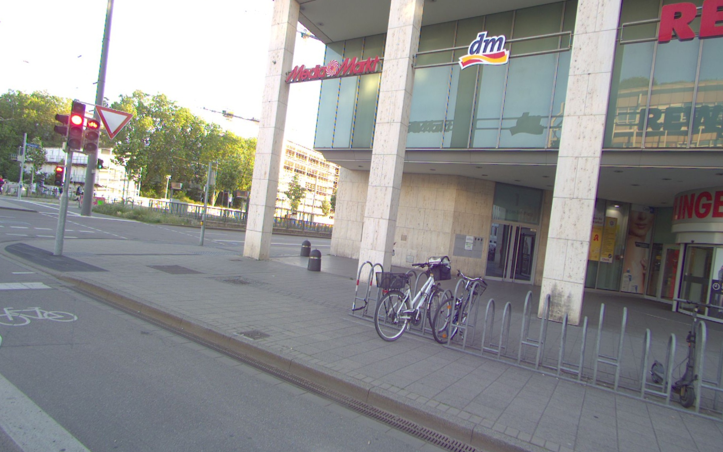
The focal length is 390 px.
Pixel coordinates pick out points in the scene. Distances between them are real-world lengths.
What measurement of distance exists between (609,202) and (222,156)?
7560cm

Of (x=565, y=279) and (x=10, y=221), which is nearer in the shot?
(x=565, y=279)

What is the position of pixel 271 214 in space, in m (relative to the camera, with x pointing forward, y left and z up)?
(14.35, 3.28, 0.40)

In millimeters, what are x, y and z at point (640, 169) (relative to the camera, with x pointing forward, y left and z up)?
(11508, -8273, 1599)

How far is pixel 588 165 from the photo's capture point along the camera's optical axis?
28.5 ft

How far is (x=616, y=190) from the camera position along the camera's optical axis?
1514cm

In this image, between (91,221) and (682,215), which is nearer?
(682,215)

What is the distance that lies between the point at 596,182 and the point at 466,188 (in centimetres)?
827

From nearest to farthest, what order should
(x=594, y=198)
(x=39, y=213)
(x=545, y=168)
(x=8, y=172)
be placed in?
(x=594, y=198)
(x=545, y=168)
(x=39, y=213)
(x=8, y=172)

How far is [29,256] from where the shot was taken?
917cm

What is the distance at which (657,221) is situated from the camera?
18.1m

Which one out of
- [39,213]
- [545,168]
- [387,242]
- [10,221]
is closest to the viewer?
[387,242]

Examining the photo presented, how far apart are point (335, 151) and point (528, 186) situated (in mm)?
8567

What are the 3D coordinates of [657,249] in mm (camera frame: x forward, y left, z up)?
(18071, -13854, -1052)

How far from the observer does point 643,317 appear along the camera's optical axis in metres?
11.1

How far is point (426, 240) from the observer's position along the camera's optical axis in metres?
17.2

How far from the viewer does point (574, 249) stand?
28.6 ft

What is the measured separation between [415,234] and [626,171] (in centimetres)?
826

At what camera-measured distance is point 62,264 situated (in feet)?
28.4

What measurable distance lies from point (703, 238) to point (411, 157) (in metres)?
10.1

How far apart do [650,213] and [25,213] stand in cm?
2988

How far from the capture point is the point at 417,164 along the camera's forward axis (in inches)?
607
